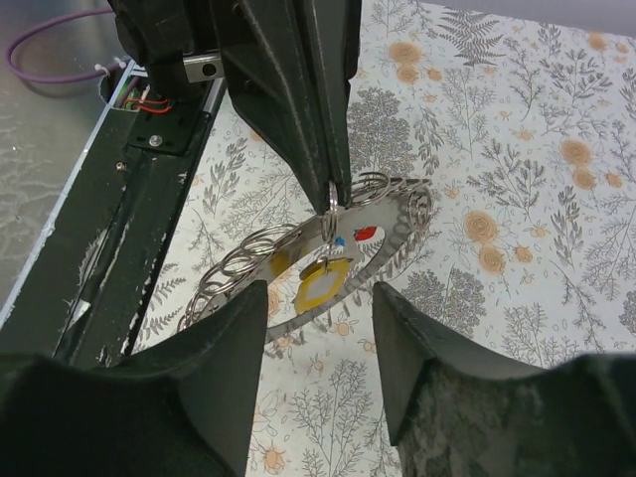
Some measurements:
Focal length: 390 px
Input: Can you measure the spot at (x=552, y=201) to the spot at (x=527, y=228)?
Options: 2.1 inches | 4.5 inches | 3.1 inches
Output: 2.1 inches
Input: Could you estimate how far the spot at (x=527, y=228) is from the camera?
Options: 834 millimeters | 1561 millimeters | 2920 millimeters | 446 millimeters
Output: 446 millimeters
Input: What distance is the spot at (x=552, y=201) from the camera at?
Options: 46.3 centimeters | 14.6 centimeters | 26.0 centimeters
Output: 46.3 centimeters
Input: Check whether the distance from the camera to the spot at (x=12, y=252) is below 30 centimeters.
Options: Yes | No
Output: No
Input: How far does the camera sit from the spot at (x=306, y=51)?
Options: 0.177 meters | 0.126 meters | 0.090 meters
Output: 0.126 meters
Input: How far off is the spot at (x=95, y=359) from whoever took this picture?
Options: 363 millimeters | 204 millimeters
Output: 363 millimeters
